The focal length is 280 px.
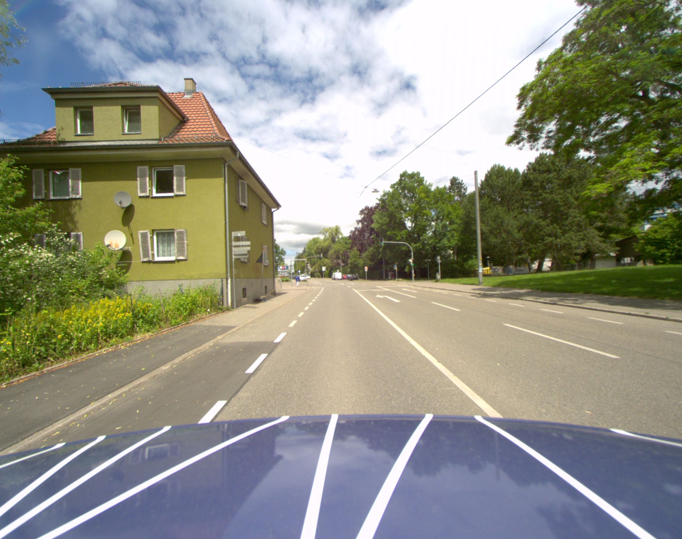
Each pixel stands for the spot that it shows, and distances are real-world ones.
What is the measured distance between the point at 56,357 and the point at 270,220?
52.8 ft

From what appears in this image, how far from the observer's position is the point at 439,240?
43.9 metres

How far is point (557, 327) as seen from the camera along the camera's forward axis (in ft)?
25.7

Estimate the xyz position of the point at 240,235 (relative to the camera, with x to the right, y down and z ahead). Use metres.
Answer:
(-4.31, -1.42, 11.88)

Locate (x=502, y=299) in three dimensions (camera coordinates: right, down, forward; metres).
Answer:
(8.87, 1.67, 15.53)

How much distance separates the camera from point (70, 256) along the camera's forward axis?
27.8 feet

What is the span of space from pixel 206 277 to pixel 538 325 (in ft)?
39.6

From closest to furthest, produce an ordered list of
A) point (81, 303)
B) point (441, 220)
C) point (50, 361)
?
point (50, 361) → point (81, 303) → point (441, 220)

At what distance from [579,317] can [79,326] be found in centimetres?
1398

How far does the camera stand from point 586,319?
9187 millimetres

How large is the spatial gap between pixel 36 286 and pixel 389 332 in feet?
31.9

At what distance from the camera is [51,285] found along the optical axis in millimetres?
7217

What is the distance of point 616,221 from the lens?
3902cm

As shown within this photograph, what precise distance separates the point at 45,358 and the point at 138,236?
812cm

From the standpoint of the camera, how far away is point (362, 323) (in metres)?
8.99

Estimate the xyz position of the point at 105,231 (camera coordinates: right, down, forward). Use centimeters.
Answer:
(-994, -158, 1162)

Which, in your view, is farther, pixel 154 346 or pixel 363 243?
pixel 363 243

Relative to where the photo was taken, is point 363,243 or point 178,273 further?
point 363,243

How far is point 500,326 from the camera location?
26.6ft

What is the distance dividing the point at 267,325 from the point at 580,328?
9137 millimetres

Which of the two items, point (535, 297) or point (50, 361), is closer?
point (50, 361)

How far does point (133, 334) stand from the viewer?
6902mm

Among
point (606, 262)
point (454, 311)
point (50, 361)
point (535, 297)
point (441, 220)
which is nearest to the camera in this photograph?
point (50, 361)
